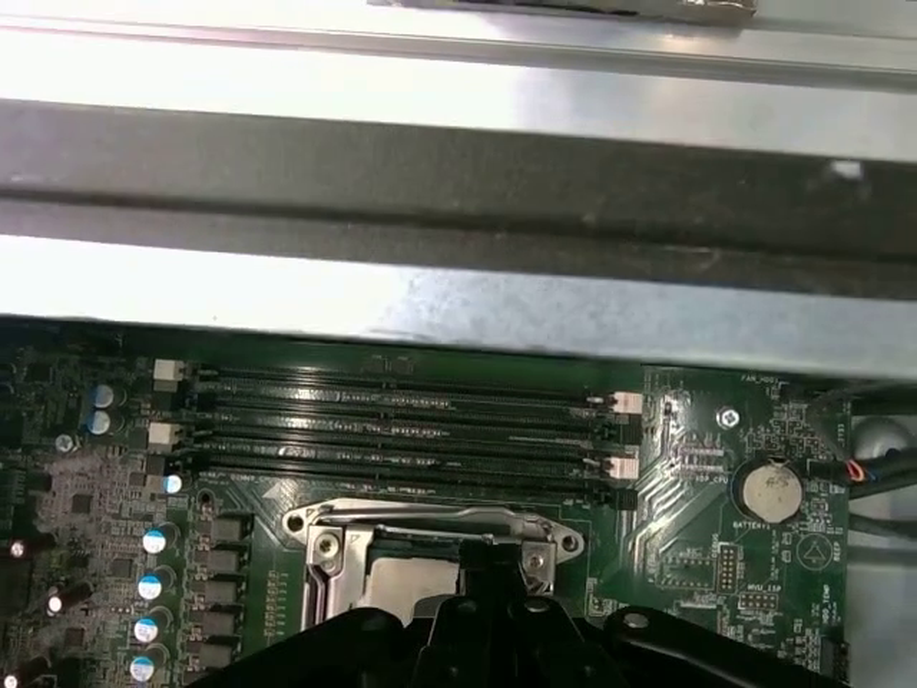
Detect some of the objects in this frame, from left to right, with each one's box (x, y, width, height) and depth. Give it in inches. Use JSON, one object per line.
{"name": "green motherboard", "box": [0, 322, 847, 366], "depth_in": 7.6}
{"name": "silver cylindrical capacitor", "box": [46, 582, 47, 33], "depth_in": 7.1}
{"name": "silver cylindrical capacitor", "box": [85, 410, 40, 26], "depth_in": 7.4}
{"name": "silver cylindrical capacitor", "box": [90, 384, 36, 26], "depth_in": 7.4}
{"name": "silver cylindrical capacitor", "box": [129, 644, 40, 38], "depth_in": 7.2}
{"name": "silver cylindrical capacitor", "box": [133, 606, 40, 38], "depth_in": 7.4}
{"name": "silver cylindrical capacitor", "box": [138, 566, 38, 35], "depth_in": 7.4}
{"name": "silver cylindrical capacitor", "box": [142, 523, 39, 32], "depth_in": 7.3}
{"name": "silver cylindrical capacitor", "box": [162, 474, 21, 20], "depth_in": 7.3}
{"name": "black RAM slot", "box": [185, 454, 453, 56], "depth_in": 7.5}
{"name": "black RAM slot", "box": [195, 440, 407, 39], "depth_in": 7.6}
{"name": "black RAM slot", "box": [198, 411, 395, 39], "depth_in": 7.6}
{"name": "black cable", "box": [805, 381, 109, 81], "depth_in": 7.7}
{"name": "black cable", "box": [848, 513, 69, 27], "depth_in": 8.1}
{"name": "black cable", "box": [850, 470, 67, 30], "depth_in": 8.0}

